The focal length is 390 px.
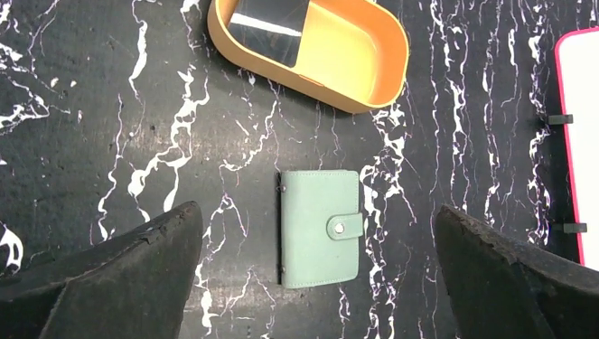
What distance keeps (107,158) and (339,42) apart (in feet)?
0.779

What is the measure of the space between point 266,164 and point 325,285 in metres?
0.129

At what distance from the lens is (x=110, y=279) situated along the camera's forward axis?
3.41 inches

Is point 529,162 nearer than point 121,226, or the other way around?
point 121,226

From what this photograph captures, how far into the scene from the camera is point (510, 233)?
1.622 feet

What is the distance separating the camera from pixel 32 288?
70mm

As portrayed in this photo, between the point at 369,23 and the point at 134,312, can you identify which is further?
the point at 369,23

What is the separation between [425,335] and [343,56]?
0.316 meters

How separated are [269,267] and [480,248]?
270 millimetres

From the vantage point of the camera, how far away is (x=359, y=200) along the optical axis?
0.398 metres

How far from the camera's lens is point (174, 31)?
12.98 inches

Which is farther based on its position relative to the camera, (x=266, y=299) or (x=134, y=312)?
(x=266, y=299)

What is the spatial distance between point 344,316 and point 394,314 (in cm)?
6.2

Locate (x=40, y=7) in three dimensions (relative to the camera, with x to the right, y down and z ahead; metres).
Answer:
(-0.188, -0.117, 0.291)

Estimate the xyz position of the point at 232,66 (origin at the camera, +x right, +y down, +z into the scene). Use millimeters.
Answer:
(-59, -91, 349)

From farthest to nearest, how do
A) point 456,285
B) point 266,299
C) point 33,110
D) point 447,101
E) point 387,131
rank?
1. point 447,101
2. point 387,131
3. point 266,299
4. point 33,110
5. point 456,285

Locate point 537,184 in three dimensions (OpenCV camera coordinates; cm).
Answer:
(33.4, 2.2, 52.6)

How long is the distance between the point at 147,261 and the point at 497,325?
89 millimetres

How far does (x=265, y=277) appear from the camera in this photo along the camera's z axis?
0.351 metres

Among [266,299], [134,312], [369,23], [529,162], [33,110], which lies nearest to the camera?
[134,312]

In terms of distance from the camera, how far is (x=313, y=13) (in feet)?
1.250

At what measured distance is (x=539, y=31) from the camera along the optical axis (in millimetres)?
551

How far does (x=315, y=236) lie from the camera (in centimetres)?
35.5
